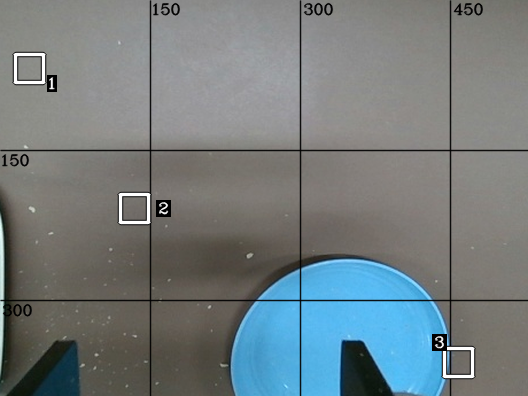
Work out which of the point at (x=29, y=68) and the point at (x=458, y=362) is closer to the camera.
point at (x=29, y=68)
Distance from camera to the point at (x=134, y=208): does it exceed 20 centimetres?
Yes
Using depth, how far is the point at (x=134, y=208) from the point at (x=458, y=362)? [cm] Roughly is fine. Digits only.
34
